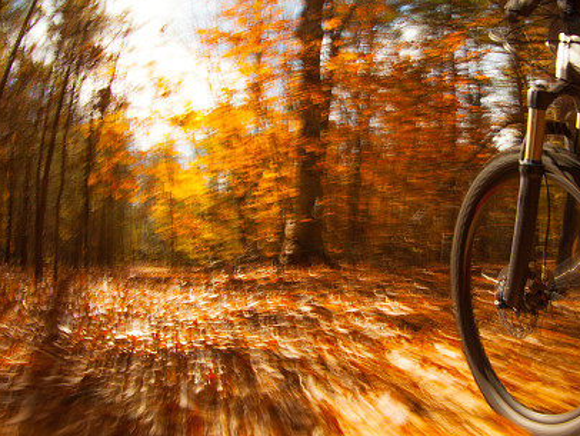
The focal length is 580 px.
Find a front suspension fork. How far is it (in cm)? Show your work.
Location: (533, 185)
Edges: (507, 305), (559, 82)
Span in pixels = sqrt((559 - 507)**2 + (305 - 82)**2) = 229 px
Real span ~ 50.2 cm
Depth = focal length * real span / span in pixels = 580 * 50.2 / 229 = 127.1 cm
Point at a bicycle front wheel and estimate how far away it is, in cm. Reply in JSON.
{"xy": [557, 305], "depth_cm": 142.4}
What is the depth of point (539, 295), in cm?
136.6
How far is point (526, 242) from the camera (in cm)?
132.7
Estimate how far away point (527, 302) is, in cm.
136.2
